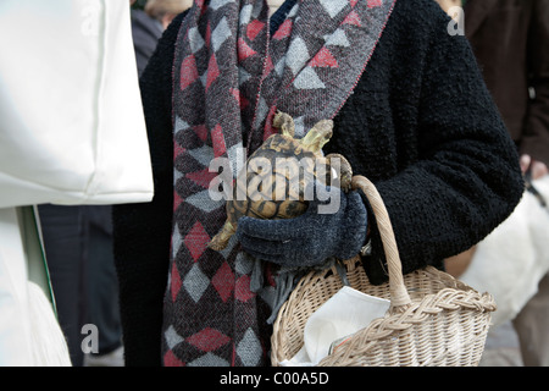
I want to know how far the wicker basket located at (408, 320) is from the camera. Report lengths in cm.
Roughly 111.7 centimeters from the viewpoint.

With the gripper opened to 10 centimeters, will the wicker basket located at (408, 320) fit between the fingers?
No.

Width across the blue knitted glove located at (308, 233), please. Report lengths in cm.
About 9.2 centimeters, judging by the image.

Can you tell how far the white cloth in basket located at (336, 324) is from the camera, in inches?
Approximately 49.4 inches.

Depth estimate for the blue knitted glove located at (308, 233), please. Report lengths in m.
The depth is 1.165 meters.

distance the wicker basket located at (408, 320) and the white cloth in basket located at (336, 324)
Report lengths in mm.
Somewhere around 166 millimeters.

